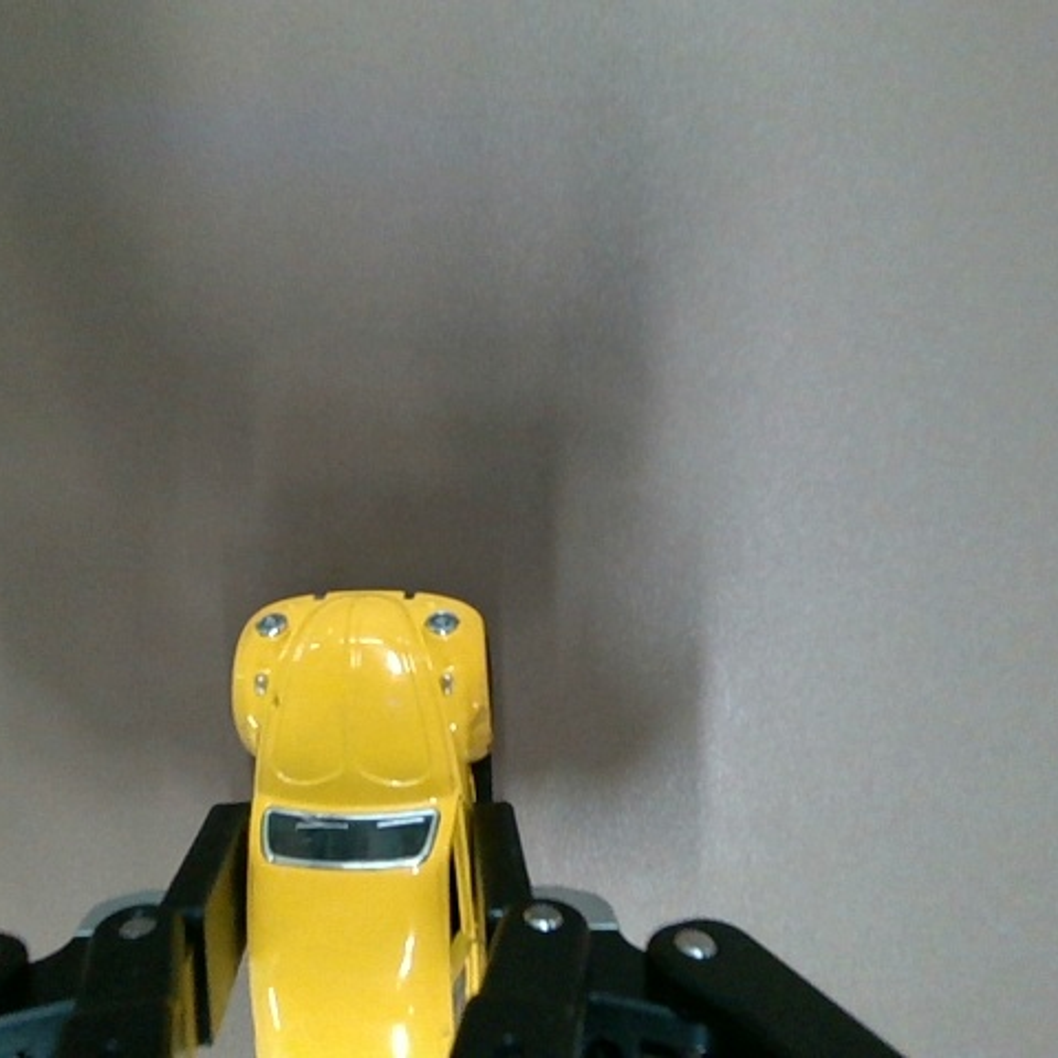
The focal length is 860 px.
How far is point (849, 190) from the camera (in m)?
0.149
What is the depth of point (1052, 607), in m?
0.151
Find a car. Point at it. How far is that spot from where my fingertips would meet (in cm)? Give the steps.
Where the fingertips would meet: pixel (363, 843), depth ≈ 16.4 cm
Car: pixel (362, 715), depth ≈ 14.3 cm
Ahead = object depth - fingertip depth = 14.3 - 16.4 = -2.1 cm
Right of the fingertips ≈ 0.1 cm
Down from the fingertips ≈ -2.9 cm
Distance = √(ahead² + right² + down²) = √((-2.1)² + 0.1² + (-2.9)²) = 3.6 cm
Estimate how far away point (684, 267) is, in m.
0.154
